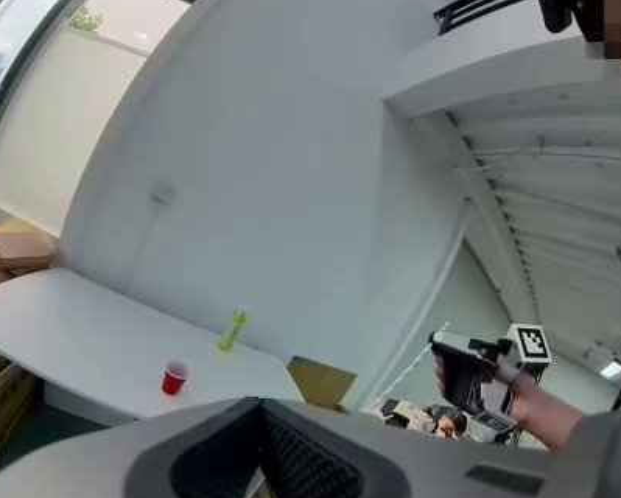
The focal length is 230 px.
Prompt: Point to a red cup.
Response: x=173, y=380

